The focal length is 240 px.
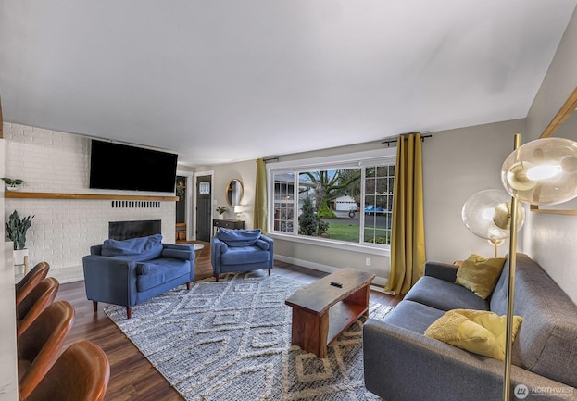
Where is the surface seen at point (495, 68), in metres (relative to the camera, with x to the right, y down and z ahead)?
(1.46, -0.93, 1.70)

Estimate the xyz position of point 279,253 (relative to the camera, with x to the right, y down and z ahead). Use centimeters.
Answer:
(-19, 111, 496)

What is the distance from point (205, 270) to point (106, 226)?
182 cm

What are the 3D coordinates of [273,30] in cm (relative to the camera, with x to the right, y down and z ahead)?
(-8, -96, 135)

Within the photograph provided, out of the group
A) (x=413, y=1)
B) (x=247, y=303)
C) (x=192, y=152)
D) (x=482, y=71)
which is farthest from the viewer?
(x=192, y=152)

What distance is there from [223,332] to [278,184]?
3.32m

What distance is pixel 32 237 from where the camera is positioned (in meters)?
3.31

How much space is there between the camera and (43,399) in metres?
0.68

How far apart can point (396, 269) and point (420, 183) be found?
122 cm

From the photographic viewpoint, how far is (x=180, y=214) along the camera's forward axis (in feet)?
22.7

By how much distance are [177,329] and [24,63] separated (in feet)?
7.89

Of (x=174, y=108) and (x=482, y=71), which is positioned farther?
(x=174, y=108)

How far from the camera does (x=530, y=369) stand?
0.99 metres

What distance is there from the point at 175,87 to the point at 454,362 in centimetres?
261

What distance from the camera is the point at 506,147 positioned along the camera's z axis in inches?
108

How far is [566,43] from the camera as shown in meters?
1.32

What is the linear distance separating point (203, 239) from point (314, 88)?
567cm

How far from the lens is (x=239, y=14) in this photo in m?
1.24

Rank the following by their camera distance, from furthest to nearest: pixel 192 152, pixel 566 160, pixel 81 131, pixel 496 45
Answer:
pixel 192 152, pixel 81 131, pixel 496 45, pixel 566 160

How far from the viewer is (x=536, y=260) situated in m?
2.01

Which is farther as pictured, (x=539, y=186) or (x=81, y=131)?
(x=81, y=131)

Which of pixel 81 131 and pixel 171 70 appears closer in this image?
pixel 171 70

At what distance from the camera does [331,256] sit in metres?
4.17
